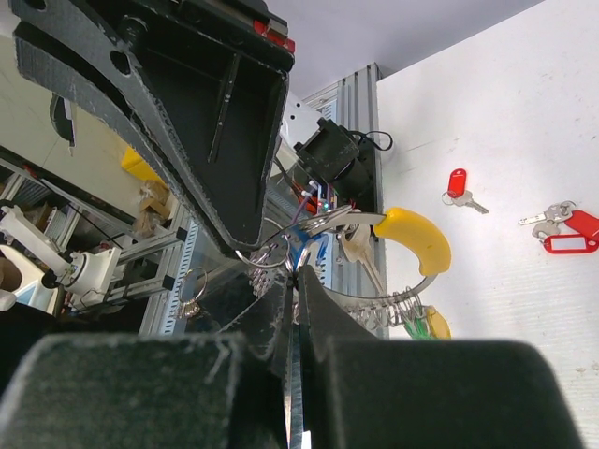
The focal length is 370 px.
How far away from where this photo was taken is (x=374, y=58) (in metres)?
0.746

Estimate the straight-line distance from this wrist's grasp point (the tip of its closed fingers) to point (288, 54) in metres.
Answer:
0.091

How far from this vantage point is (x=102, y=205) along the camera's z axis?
2.510 meters

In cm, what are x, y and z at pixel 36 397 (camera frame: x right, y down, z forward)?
(-2.2, 1.4, 3.0)

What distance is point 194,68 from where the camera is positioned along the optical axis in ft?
0.495

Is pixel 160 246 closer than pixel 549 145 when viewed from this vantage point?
No

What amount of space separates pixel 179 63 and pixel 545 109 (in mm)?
512

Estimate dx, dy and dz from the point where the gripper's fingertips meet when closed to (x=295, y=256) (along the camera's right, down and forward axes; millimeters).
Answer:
(-1, -5, 3)

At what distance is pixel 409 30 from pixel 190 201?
27.84 inches

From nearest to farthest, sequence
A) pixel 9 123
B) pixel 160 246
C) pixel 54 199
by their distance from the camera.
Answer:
1. pixel 160 246
2. pixel 9 123
3. pixel 54 199

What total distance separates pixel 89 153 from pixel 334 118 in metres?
2.334

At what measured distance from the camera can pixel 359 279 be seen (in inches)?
20.92

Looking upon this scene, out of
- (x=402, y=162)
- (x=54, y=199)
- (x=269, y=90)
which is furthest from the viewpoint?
(x=54, y=199)

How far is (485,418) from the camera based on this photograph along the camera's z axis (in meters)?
0.030

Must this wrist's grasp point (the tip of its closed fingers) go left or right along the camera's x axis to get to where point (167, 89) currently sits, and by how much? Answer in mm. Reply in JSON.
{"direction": "left", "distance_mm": 50}

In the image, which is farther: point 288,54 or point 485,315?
point 485,315

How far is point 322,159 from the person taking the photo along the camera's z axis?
512mm

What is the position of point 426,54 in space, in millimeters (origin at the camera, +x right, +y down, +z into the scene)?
(253, -348, 729)

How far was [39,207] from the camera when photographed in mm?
2345

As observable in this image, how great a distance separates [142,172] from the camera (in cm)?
270.8

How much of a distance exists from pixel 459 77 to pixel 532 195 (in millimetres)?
265

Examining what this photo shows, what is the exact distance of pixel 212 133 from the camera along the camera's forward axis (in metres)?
0.144

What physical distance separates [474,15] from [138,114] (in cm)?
72.8

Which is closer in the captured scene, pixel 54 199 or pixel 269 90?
pixel 269 90

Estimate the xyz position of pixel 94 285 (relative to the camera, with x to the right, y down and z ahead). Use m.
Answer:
(-0.517, 0.148, 0.907)

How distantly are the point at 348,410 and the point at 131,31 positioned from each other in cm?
14.5

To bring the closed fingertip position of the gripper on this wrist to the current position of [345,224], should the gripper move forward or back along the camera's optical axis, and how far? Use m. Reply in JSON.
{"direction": "forward", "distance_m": 0.022}
